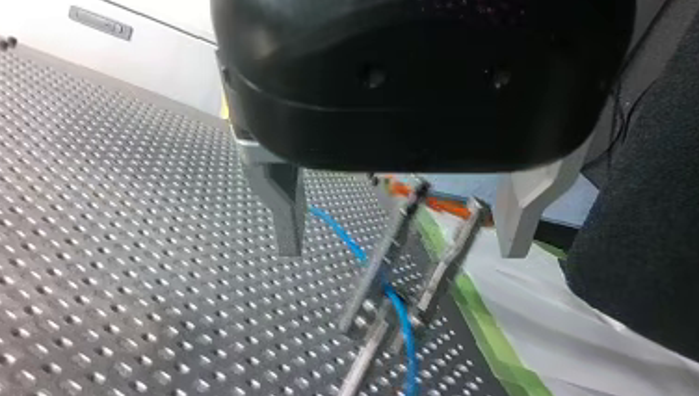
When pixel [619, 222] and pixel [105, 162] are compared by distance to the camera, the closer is pixel [105, 162].
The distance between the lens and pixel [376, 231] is 64.1 centimeters.
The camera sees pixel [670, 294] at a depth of 75.9 centimeters.
